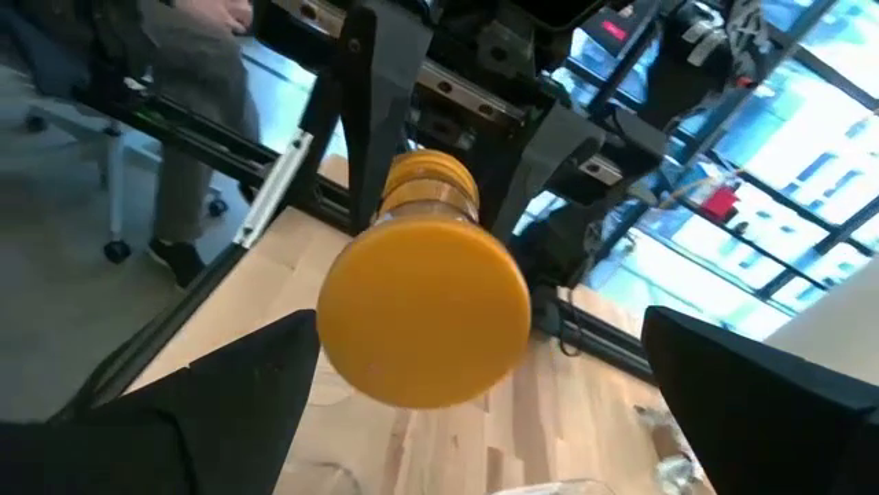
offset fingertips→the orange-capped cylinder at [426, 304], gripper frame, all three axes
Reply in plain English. 0.015 m to the left, 0.016 m up and 0.020 m back, relative to the hand.
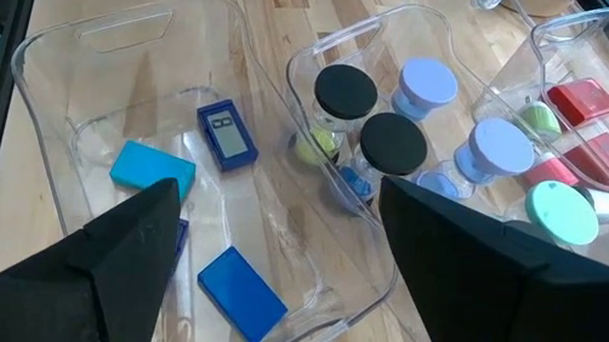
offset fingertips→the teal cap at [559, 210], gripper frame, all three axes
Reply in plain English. 0.194 m to the right, 0.088 m down and 0.126 m forward, relative to the hand.
